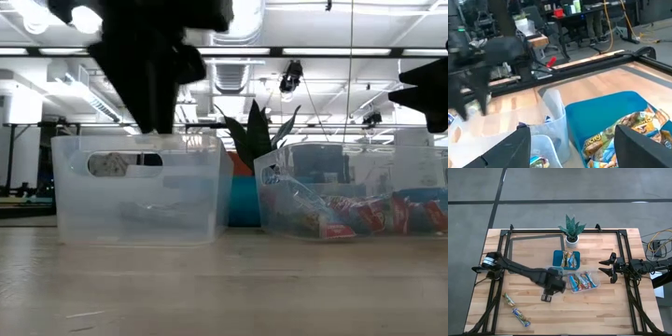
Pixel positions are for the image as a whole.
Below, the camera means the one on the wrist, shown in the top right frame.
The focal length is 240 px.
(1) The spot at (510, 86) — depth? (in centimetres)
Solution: 75.7 centimetres
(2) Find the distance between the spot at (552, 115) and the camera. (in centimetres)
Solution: 46.3 centimetres
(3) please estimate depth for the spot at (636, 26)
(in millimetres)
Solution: 4273 millimetres
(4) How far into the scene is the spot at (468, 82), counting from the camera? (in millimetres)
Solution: 352 millimetres
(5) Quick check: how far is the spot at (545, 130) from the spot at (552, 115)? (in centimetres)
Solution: 12.8 centimetres
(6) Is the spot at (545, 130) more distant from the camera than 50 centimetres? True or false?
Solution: False
